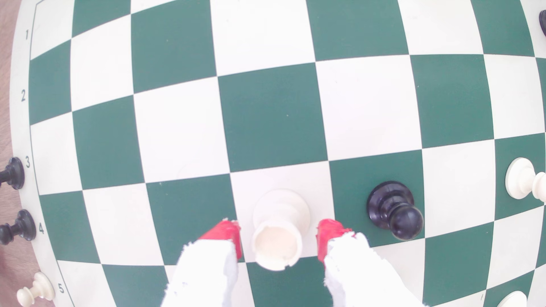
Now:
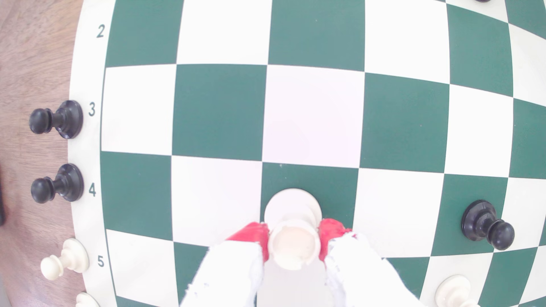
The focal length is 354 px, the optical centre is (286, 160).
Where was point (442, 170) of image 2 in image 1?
[325, 158]
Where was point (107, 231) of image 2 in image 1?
[58, 262]
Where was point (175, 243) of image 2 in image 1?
[103, 265]
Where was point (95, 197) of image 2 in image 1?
[44, 235]
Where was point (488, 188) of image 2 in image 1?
[395, 166]
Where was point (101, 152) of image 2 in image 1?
[40, 196]
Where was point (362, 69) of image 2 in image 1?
[213, 74]
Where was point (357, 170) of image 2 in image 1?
[228, 175]
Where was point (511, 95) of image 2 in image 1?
[406, 52]
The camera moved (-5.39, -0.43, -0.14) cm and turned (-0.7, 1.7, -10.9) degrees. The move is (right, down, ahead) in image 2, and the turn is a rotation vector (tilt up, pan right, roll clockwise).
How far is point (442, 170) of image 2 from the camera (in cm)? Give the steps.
In image 1: (325, 158)
Lens distortion: too large to triangulate
Estimated depth ≈ 13.3 cm
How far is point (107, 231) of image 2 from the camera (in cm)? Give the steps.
In image 1: (58, 262)
Lens distortion: too large to triangulate
Estimated depth ≈ 14.3 cm
